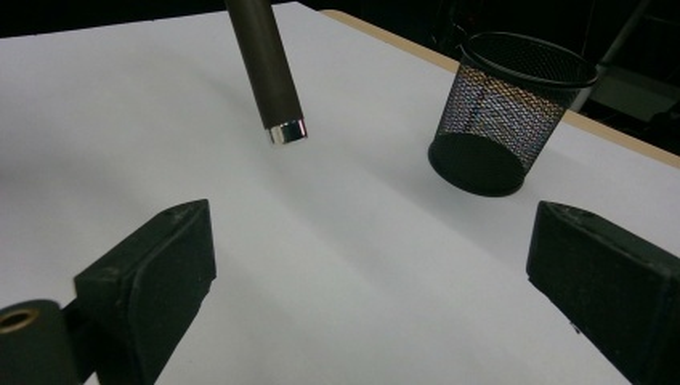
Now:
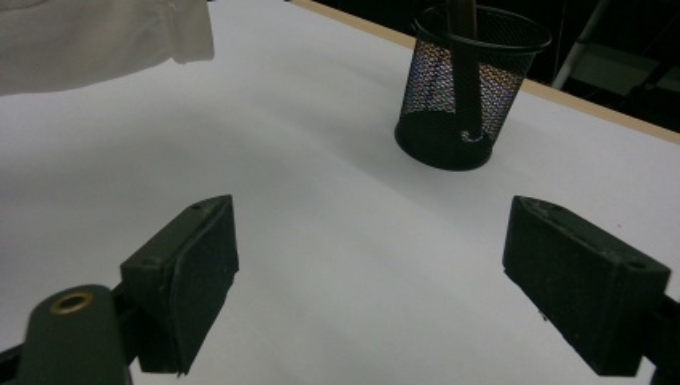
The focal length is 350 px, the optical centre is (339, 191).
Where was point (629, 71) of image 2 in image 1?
[652, 97]
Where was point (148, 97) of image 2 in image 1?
[184, 99]
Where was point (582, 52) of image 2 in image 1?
[604, 74]
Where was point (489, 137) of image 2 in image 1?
[524, 164]
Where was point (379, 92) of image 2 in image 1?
[410, 108]
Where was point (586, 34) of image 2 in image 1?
[608, 57]
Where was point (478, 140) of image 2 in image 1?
[513, 167]
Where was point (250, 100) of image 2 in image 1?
hidden
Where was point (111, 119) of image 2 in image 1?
[149, 119]
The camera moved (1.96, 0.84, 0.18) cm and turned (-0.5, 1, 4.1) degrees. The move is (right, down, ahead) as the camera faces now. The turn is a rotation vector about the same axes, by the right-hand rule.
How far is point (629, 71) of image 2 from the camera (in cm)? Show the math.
In image 1: (652, 97)
Lens distortion: small
With the camera's turn undone = (652, 97) rotated by (0.5, -1, -4.1) degrees = (634, 73)
Disparity in x = 634 − 629 = 5 px, too small to triangulate
Estimated depth ≈ 127.4 cm
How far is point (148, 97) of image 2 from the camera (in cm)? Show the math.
In image 1: (184, 99)
Lens distortion: small
With the camera's turn undone = (184, 99) rotated by (0.5, -1, -4.1) degrees = (170, 107)
Disparity in x = 170 − 148 = 22 px
Pixels from centre = 170 − 339 = -169 px
Depth = (focal length × move right − pixels from centre × move ahead) ÷ disparity = (350 × 1.96 − (-169) × 0.18) ÷ 22 = (686 − (-30.42)) ÷ 22 = 716.42 ÷ 22 = 32.6 cm
